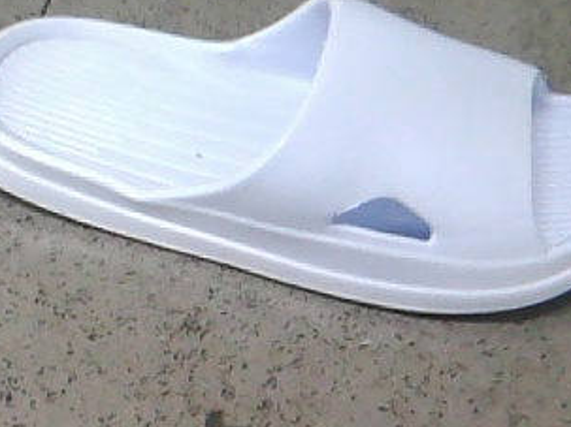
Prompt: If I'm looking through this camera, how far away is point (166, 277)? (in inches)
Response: about 12.0 in

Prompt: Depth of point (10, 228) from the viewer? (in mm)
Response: about 310 mm

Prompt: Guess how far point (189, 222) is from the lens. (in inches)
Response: about 11.9 in

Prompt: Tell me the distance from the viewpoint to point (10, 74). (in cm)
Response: about 32.7 cm

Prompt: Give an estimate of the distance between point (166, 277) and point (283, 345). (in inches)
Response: about 1.8 in

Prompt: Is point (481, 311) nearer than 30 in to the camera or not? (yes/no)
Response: yes

